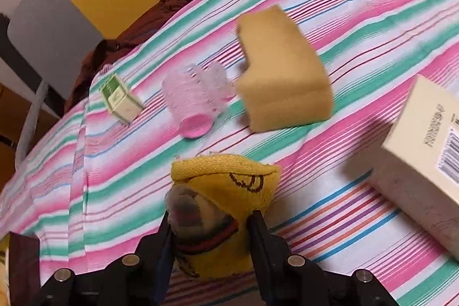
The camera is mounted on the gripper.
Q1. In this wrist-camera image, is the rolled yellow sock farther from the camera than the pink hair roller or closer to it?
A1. closer

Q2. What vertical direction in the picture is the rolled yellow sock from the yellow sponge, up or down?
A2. down

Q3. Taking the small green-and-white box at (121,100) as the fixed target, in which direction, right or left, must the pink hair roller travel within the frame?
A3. left

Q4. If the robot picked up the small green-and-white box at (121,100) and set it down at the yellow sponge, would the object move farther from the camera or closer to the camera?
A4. closer

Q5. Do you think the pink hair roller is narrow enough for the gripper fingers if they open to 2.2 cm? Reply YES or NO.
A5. NO

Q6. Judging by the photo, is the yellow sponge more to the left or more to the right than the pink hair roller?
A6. right

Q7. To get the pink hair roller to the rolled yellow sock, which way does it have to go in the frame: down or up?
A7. down

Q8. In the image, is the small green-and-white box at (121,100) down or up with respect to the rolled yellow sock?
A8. up

